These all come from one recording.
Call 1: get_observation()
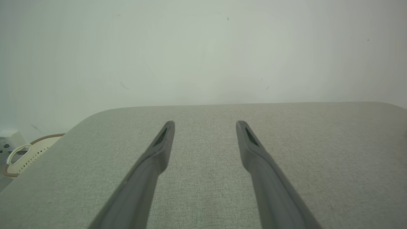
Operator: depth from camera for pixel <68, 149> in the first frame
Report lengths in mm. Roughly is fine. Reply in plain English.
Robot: From the lens, pixel <68, 149> in the first frame is about 292 mm away.
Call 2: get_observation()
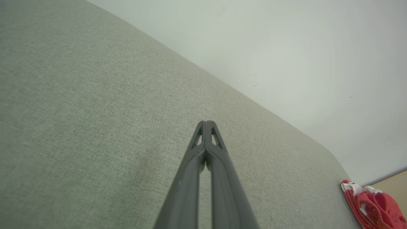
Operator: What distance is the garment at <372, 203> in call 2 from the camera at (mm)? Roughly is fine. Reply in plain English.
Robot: The range from the camera to the garment at <372, 203> in call 2 is 302 mm.
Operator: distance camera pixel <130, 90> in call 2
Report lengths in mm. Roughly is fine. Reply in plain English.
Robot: The z-distance from the camera to pixel <130, 90> in call 2 is 204 mm.
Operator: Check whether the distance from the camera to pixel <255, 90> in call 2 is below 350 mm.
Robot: no
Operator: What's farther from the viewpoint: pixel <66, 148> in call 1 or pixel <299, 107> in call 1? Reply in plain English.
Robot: In terms of distance to the camera, between pixel <66, 148> in call 1 and pixel <299, 107> in call 1 the larger belongs to pixel <299, 107> in call 1.
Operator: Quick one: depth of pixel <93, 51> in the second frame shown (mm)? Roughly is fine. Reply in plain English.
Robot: Pixel <93, 51> in the second frame shown appears at a camera distance of 218 mm.
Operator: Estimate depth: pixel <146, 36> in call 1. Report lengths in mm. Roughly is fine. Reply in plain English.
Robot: Pixel <146, 36> in call 1 lies at roughly 499 mm from the camera.
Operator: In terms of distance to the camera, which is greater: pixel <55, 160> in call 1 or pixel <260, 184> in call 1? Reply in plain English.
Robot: Of pixel <55, 160> in call 1 and pixel <260, 184> in call 1, the one sitting further away is pixel <55, 160> in call 1.
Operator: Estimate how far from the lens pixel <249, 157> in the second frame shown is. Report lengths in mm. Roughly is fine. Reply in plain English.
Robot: The camera is separated from pixel <249, 157> in the second frame shown by 250 mm.
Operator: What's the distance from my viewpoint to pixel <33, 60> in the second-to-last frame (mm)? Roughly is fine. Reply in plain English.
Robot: The range from the camera to pixel <33, 60> in the second-to-last frame is 498 mm.
